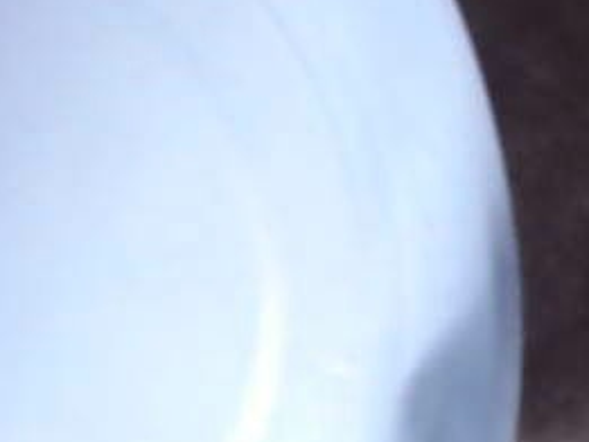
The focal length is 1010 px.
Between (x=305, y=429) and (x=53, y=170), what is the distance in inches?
2.26

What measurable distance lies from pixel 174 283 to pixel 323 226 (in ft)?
0.090

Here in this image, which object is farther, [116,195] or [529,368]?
[116,195]

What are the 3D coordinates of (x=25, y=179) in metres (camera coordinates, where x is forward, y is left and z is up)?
(0.171, 0.042, 0.006)

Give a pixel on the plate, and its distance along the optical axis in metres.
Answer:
[34,222], 0.171 metres

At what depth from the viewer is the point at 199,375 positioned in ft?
0.530

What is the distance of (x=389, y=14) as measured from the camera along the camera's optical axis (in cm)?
12.8

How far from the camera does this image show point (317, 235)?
0.494ft

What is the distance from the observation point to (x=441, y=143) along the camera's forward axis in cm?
12.6

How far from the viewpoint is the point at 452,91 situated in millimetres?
120

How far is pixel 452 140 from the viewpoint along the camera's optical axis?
0.123 meters

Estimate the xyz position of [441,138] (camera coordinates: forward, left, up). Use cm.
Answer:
(12.6, -1.8, 1.0)

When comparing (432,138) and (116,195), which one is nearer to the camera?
(432,138)

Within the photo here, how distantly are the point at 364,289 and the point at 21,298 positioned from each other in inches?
2.40

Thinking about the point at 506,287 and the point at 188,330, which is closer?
the point at 506,287

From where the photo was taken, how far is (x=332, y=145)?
14.7cm

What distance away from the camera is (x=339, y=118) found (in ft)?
0.476

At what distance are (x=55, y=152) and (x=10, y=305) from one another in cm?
2.7
